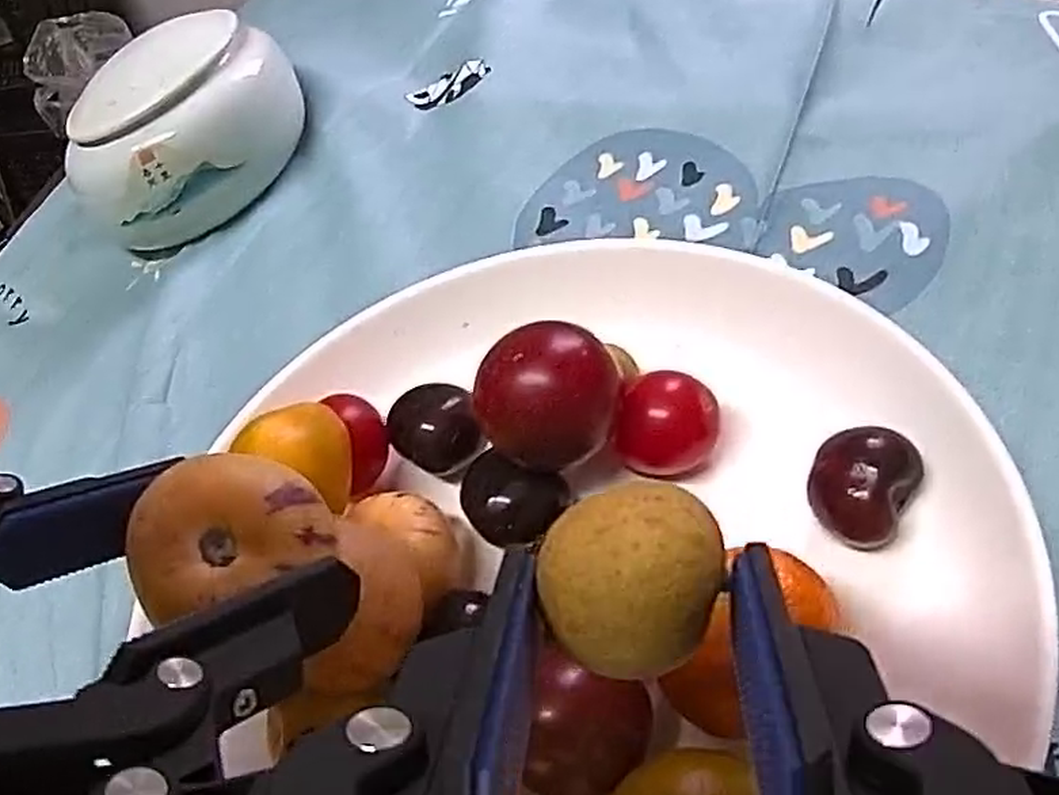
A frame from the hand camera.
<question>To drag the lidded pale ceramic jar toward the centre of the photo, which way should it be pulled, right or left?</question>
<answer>right</answer>
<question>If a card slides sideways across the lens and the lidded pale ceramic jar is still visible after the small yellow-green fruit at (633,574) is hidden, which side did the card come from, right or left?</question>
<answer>right</answer>
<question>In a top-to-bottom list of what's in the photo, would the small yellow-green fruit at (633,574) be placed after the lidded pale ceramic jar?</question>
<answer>yes</answer>
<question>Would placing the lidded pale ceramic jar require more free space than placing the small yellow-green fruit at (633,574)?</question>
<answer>yes</answer>
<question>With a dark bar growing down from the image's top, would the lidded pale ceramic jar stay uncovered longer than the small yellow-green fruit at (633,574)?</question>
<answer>no</answer>
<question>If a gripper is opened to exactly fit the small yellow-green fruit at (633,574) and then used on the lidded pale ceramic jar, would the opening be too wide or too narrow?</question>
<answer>too narrow</answer>
